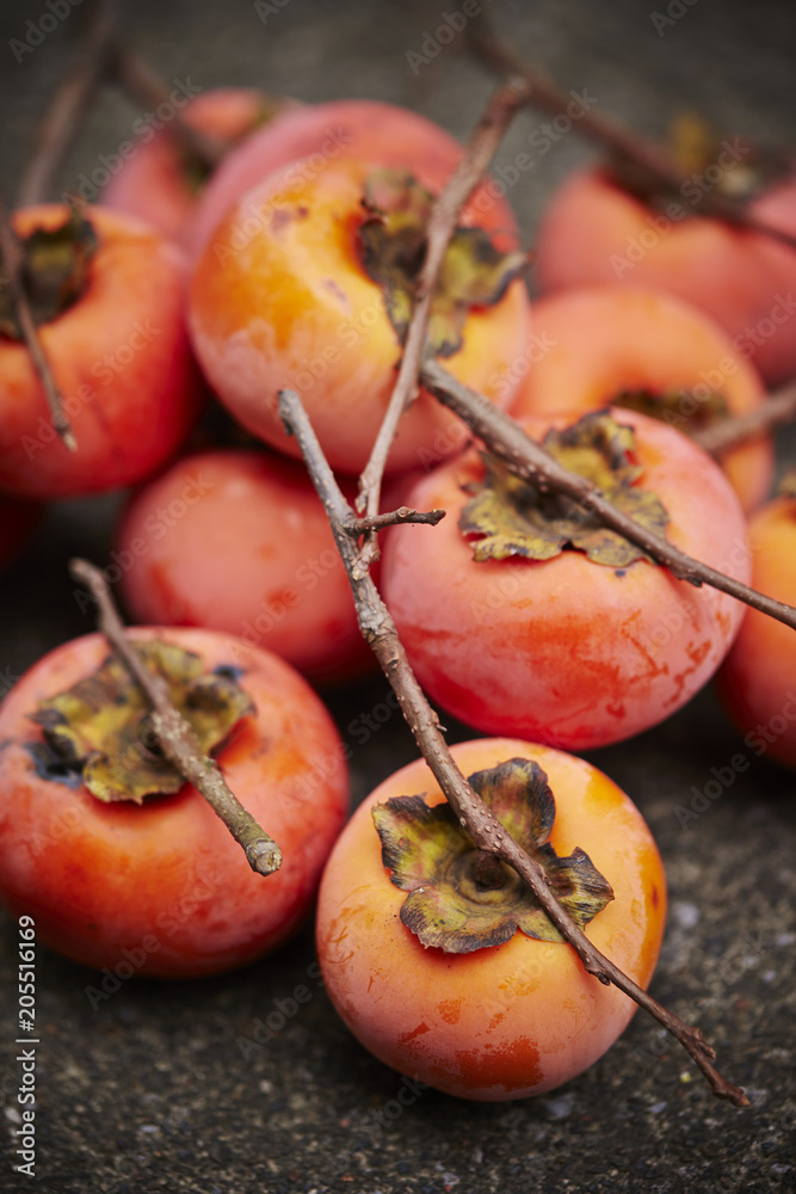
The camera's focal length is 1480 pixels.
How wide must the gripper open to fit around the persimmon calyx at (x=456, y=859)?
about 4.1 cm

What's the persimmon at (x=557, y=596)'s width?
about 7.2 cm

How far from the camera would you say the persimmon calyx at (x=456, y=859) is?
about 27.6 cm

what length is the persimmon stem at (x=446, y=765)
about 14.9 cm

